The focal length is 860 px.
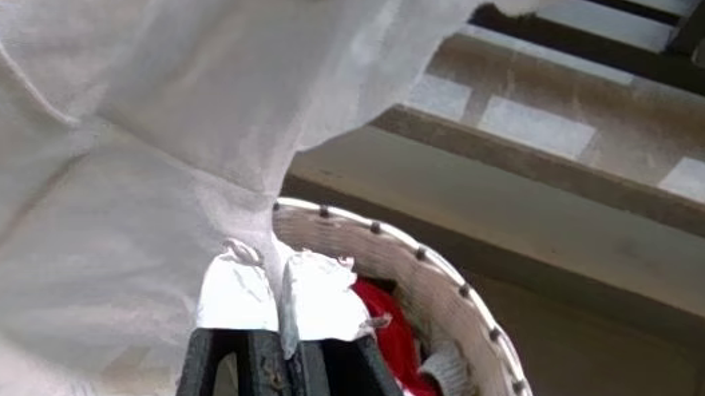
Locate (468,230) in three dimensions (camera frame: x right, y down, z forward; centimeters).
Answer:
(12.0, 3.7, 96.6)

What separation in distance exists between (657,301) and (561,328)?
108mm

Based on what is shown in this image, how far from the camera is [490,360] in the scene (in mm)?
650

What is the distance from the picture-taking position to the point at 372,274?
2.324 ft

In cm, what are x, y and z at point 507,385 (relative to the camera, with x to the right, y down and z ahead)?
(10.8, 13.4, 63.0)

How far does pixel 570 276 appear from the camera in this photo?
38.42 inches

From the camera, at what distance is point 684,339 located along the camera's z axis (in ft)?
3.286

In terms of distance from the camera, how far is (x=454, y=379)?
0.674 meters

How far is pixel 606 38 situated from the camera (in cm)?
77.5

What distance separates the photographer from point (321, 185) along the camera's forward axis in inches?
38.80

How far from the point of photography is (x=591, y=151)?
79.1 cm

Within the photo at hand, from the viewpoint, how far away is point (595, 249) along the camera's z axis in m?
0.914

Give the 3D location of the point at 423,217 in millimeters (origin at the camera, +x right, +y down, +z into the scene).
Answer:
(73, 23, 968)
